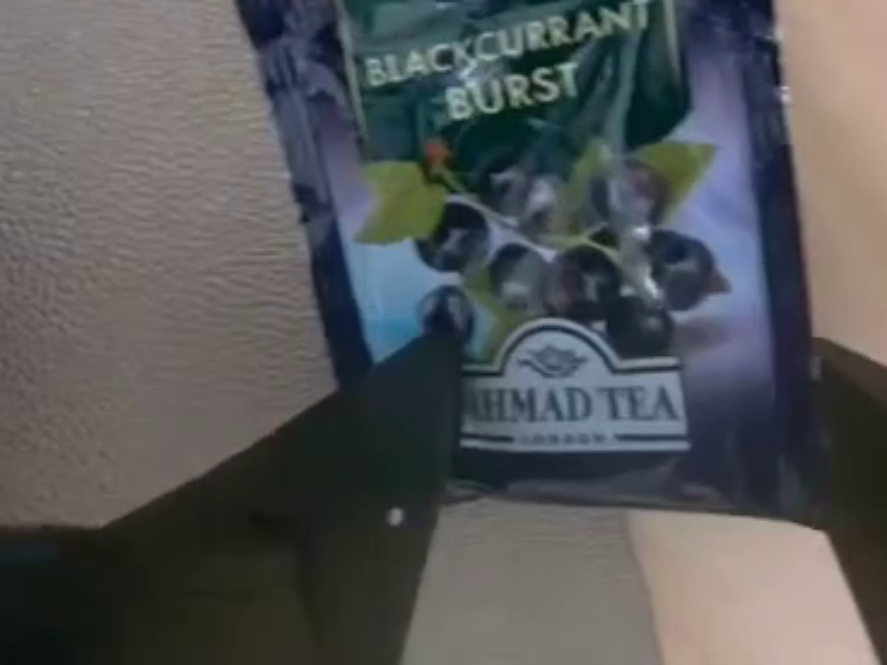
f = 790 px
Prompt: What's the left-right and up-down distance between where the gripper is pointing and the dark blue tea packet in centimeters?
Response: 1.0 cm left and 2.8 cm up in the tool frame.

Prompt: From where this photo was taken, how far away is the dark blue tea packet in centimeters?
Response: Depth: 8.7 cm.

